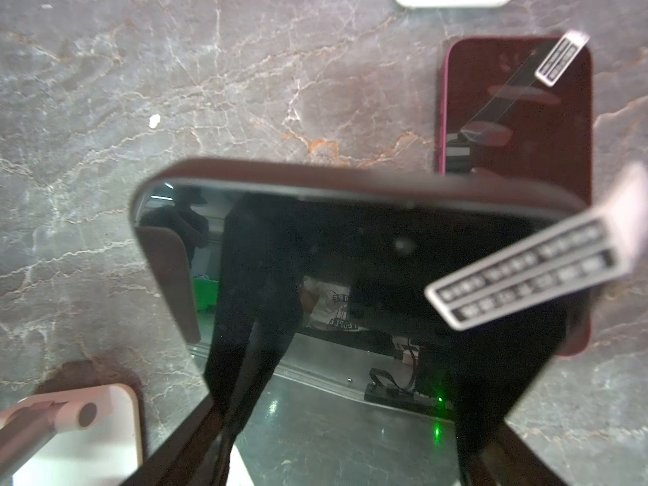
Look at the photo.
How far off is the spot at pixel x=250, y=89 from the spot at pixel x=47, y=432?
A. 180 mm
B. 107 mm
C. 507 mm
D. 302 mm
A
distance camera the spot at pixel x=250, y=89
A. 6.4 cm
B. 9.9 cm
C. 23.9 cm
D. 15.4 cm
D
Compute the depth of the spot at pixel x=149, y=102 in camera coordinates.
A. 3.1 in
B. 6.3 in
B
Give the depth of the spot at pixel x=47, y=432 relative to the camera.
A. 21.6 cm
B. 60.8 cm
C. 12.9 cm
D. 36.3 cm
C
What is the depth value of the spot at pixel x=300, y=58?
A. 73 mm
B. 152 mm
B
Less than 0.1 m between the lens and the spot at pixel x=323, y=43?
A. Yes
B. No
B
